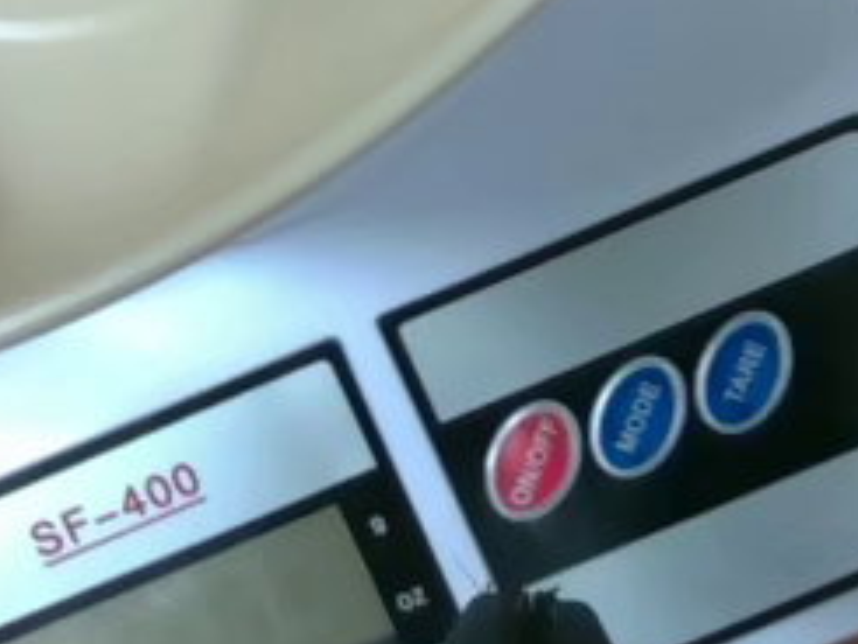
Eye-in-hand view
Question: Edge to edge, how wide is the red button, in inches?
Answer: 0.6 inches

Question: If you stretched a string from the red button at (x=534, y=463) straight to the scale at (x=824, y=12), how long would it be, in inches?
Answer: 2.6 inches

Question: From where this photo was taken, how far away is the red button, in inches?
Answer: 5.6 inches

